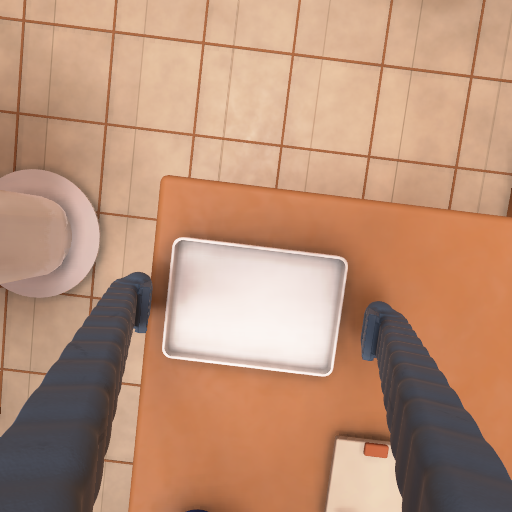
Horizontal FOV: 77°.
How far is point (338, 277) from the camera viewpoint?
32.4cm

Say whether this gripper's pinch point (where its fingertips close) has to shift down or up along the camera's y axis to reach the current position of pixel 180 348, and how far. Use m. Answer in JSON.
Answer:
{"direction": "down", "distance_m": 0.043}

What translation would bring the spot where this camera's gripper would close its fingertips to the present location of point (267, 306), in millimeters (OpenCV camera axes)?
(11, 0, 29)

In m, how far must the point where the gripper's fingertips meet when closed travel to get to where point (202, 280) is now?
0.067

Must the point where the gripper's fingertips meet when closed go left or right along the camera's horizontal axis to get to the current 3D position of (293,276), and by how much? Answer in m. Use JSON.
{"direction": "right", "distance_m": 0.037}

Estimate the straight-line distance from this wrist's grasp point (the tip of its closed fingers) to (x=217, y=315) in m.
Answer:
0.051

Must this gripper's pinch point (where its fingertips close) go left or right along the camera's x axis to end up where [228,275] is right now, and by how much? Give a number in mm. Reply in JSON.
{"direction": "left", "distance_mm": 29}

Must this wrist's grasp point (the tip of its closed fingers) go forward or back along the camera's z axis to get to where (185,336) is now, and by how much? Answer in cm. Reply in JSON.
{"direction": "forward", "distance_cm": 3.2}

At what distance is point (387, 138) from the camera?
109.6 cm

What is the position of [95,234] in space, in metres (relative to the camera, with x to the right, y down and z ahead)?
(-0.549, -0.074, 1.105)

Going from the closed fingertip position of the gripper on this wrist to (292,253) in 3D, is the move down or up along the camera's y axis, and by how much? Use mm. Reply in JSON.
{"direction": "up", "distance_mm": 54}

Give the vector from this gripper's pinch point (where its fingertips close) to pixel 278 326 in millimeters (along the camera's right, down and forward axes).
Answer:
(22, 20, 31)

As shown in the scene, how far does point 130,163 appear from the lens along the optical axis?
1.107 meters

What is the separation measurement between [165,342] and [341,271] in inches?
7.36

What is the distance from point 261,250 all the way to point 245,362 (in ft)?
0.371

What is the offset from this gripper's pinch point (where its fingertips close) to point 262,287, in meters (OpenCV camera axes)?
(0.006, -0.020, 0.028)

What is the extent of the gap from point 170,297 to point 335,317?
0.164 meters

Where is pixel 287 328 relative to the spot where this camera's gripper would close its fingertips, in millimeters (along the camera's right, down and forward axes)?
(31, 23, 31)

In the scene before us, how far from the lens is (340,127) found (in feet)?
3.589

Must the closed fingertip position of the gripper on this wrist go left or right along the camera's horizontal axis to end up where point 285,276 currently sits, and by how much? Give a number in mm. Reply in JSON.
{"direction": "right", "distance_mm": 29}
